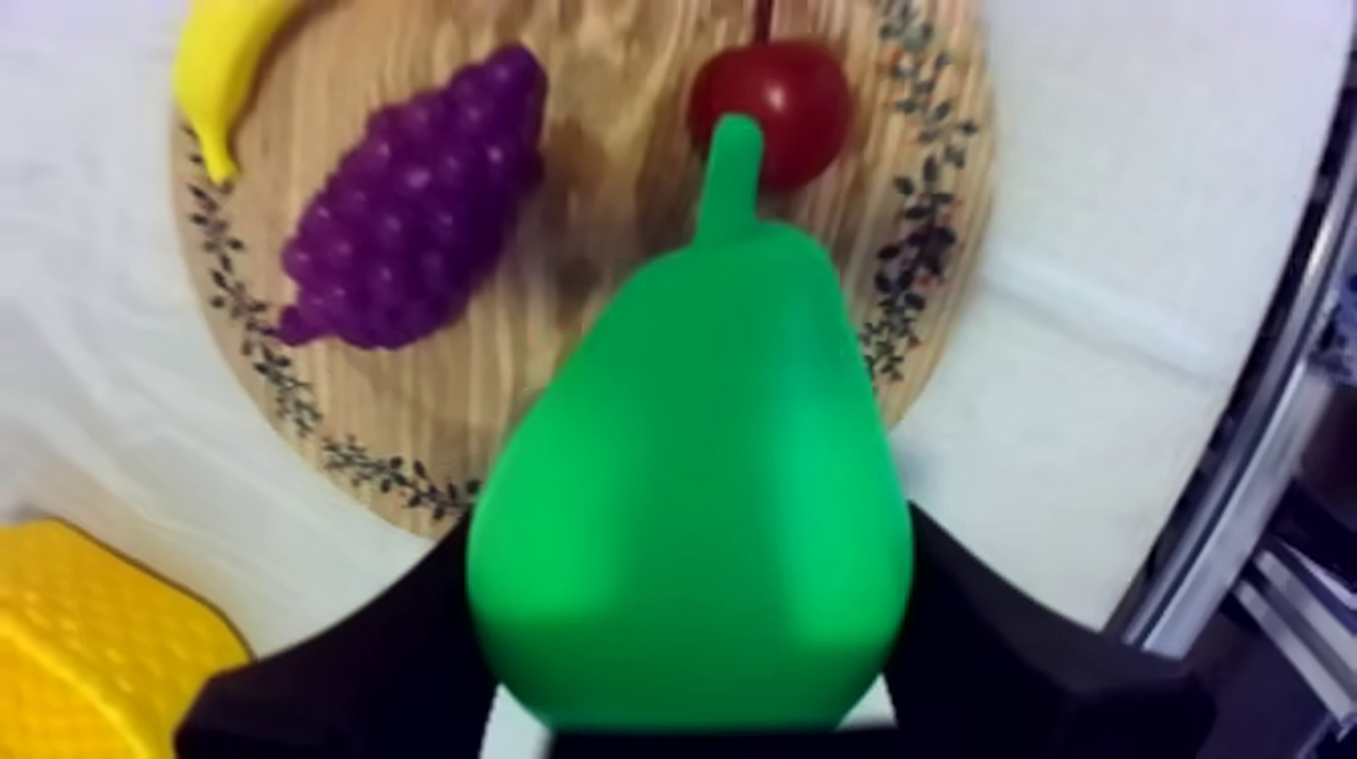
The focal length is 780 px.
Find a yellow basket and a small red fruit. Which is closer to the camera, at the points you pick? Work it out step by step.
Yellow basket: at (116, 646), depth ≈ 29.6 cm
Small red fruit: at (774, 83), depth ≈ 21.9 cm
Compare the depths: 21.9 < 29.6
Closer: small red fruit
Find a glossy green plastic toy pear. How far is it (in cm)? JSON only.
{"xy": [624, 600], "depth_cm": 9.3}
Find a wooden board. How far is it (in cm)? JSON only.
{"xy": [398, 416], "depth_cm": 31.1}
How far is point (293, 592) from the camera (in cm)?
36.1
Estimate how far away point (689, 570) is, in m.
0.093
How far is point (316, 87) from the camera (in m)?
0.268
